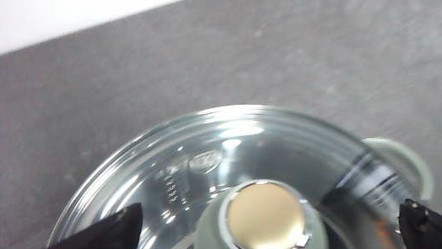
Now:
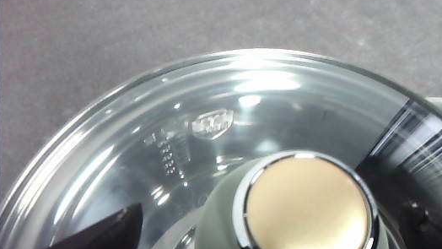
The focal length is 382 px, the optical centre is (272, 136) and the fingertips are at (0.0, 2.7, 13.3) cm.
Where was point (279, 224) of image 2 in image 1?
[249, 226]
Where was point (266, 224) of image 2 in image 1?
[240, 226]
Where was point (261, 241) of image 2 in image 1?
[237, 237]
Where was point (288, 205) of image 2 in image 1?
[254, 214]
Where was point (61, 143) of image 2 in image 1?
[99, 176]
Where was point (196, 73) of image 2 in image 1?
[192, 124]
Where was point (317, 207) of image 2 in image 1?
[272, 215]
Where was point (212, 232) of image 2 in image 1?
[206, 235]
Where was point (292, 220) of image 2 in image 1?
[256, 223]
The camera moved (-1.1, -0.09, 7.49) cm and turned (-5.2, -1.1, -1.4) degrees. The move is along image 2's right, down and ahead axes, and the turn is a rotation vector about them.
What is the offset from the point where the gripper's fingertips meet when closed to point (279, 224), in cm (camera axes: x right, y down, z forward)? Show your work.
Match in image 1: (249, 226)
Lens distortion: small
Corrected for the turn = (249, 226) rotated by (5.2, 1.1, 1.4) degrees = (255, 190)
Disparity in y = 190 − 224 = -34 px
Pixels from centre = 190 − 136 = 54 px
Depth = (focal length × move down − pixels from centre × move ahead) ÷ disparity = (382 × (-0.09) − 54 × 7.49) ÷ (-34) = (-34.38 − 404.46) ÷ (-34) = -438.84 ÷ (-34) = 12.9 cm
Right of the camera = (x − centre x) × depth ÷ focal length = (279 − 272) × 12.9 ÷ 382 = 0.2 cm
Down from the camera = (y − centre y) × depth ÷ focal length = (224 − 136) × 12.9 ÷ 382 = 3.0 cm
Offset = (right, down, depth) − fingertips = (0.2, 3.0, 12.9) − (0.0, 2.7, 13.3) = (0.2, 0.3, -0.4) cm
Would the fingertips close on that exact spot? yes
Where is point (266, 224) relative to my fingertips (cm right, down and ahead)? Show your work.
Match in image 1: (240, 226)
Lens distortion: small
Corrected for the turn = (240, 226) rotated by (5.2, 1.1, 1.4) degrees = (246, 189)
Disparity in y = 189 − 224 = -35 px
Pixels from centre = 189 − 136 = 53 px
Depth = (focal length × move down − pixels from centre × move ahead) ÷ disparity = (382 × (-0.09) − 53 × 7.49) ÷ (-35) = (-34.38 − 396.97) ÷ (-35) = -431.35 ÷ (-35) = 12.3 cm
Right of the camera = (x − centre x) × depth ÷ focal length = (266 − 272) × 12.3 ÷ 382 = -0.2 cm
Down from the camera = (y − centre y) × depth ÷ focal length = (224 − 136) × 12.3 ÷ 382 = 2.8 cm
Offset = (right, down, depth) − fingertips = (-0.2, 2.8, 12.3) − (0.0, 2.7, 13.3) = (-0.2, 0.1, -1.0) cm
Would the fingertips close on that exact spot? yes
